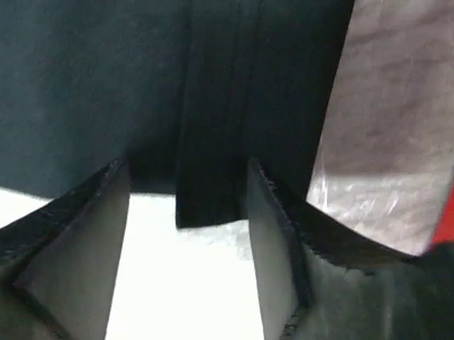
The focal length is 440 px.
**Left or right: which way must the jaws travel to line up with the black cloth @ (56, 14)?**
Left

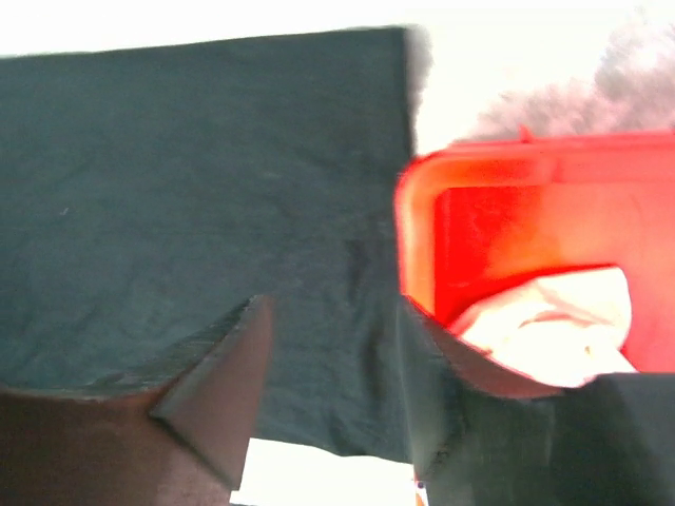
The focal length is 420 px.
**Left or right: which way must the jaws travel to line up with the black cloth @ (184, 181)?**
Left

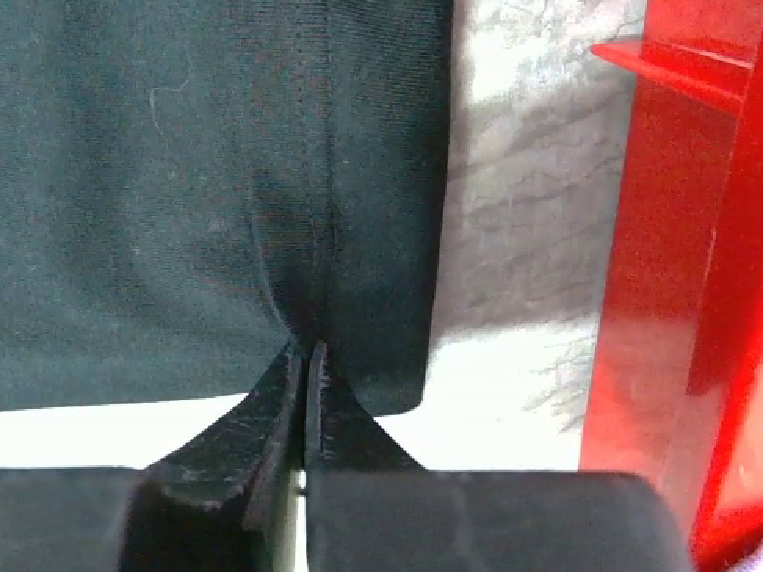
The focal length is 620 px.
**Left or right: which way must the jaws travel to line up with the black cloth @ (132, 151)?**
Left

